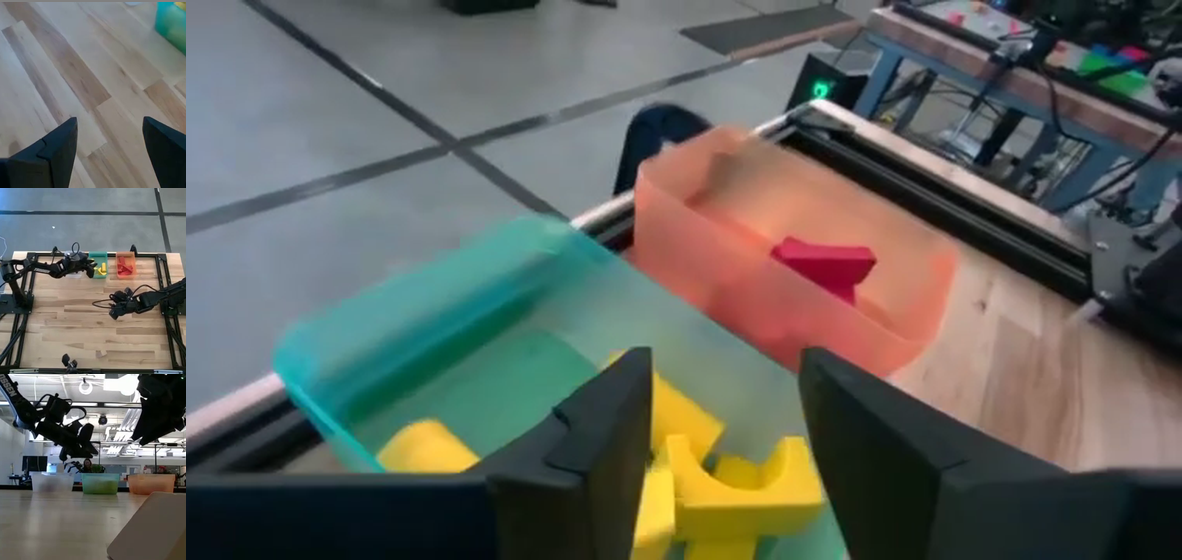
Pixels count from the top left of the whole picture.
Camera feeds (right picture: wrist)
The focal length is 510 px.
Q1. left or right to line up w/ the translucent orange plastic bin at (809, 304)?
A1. right

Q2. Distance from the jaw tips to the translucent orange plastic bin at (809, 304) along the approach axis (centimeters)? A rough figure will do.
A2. around 15cm

